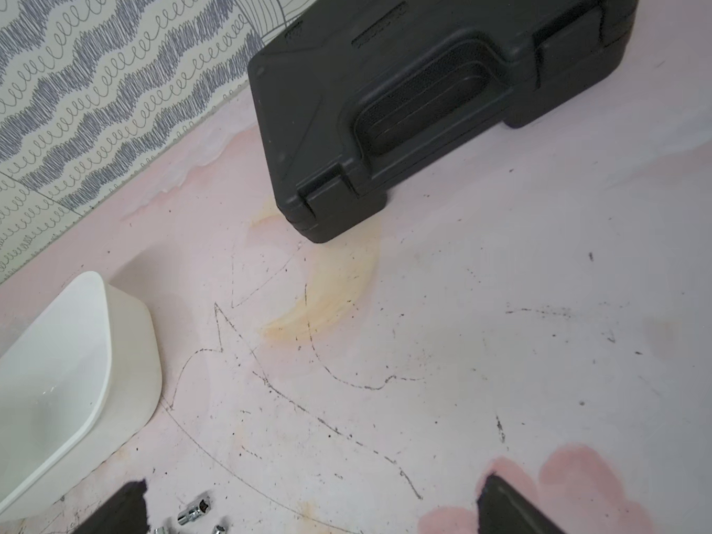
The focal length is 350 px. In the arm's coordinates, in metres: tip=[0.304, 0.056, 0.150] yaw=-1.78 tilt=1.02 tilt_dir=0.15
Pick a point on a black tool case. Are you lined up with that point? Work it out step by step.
Black tool case: at (395, 70)
Going straight down, the gripper lands at: (428, 492)
Error right in the image ≈ 0.028 m, after correcting for the viewing angle (in raw pixels, the point is left of the landing spot)
Error up in the image ≈ 0.237 m
Image right, in the arm's axes = (cos(yaw), sin(yaw)) = (cos(-1.78), sin(-1.78)) = (-0.208, -0.978)
Image up, in the arm's axes = (-sin(yaw), cos(yaw)) = (0.978, -0.208)
Move = error right × image right + error up × image up = 0.028 × (-0.208, -0.978) + 0.237 × (0.978, -0.208) = (0.226, -0.077) m
Target = tip + move = (0.304, 0.056) + (0.226, -0.077) = (0.530, -0.021) m
Length of the move = √(0.226² + (-0.077)²) = 0.239 m
Lined up (within 0.02 m)? 0.239 ≥ 0.02, so no
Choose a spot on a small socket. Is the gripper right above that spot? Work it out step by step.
Small socket: at (199, 507)
Going straight down, the gripper lands at: (428, 492)
Error right in the image ≈ -0.171 m
Error up in the image ≈ -0.013 m
Image right, in the arm's axes = (cos(yaw), sin(yaw)) = (cos(-1.78), sin(-1.78)) = (-0.208, -0.978)
Image up, in the arm's axes = (-sin(yaw), cos(yaw)) = (0.978, -0.208)
Move = error right × image right + error up × image up = -0.171 × (-0.208, -0.978) + (-0.013) × (0.978, -0.208) = (0.023, 0.170) m
Target = tip + move = (0.304, 0.056) + (0.023, 0.170) = (0.327, 0.226) m
Length of the move = √(0.023² + 0.170²) = 0.172 m
Lined up (within 0.02 m)? 0.172 ≥ 0.02, so no
